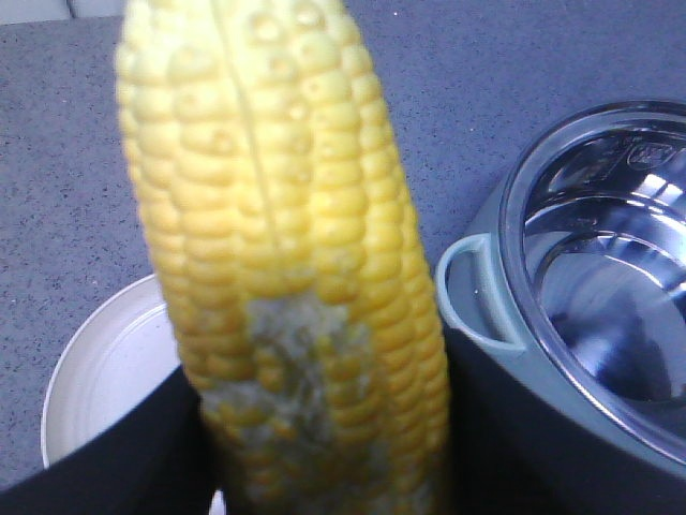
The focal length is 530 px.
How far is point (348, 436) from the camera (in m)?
0.085
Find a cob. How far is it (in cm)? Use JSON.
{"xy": [277, 214], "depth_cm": 7.7}
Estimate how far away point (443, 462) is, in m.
0.094
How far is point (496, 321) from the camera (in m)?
0.303
